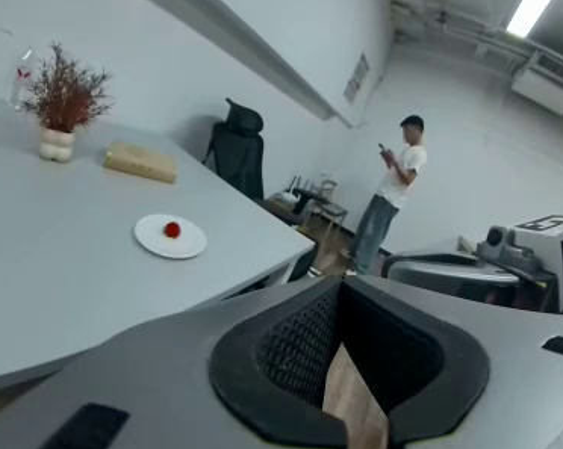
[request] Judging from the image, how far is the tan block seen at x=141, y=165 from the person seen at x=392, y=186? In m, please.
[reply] 2.013m.
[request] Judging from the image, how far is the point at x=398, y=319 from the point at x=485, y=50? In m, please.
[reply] 3.536m.
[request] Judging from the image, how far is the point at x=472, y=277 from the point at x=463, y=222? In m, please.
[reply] 3.117m.
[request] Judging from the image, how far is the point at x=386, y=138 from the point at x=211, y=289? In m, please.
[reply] 2.973m.
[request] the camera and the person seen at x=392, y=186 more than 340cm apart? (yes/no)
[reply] No.
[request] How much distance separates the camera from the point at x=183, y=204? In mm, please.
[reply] 657mm.
